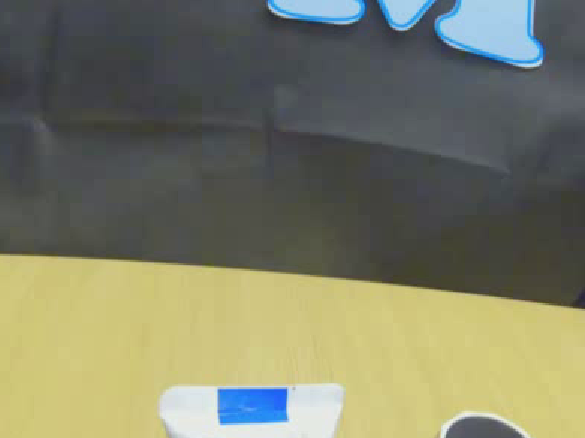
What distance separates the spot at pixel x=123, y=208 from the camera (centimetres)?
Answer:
73.8 centimetres.
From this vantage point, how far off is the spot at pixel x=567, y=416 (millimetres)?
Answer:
436 millimetres.
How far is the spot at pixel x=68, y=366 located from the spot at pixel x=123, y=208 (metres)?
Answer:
0.378 metres.
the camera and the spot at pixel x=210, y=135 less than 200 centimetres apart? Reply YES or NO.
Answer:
YES.
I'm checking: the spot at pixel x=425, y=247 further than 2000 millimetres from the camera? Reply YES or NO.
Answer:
NO.
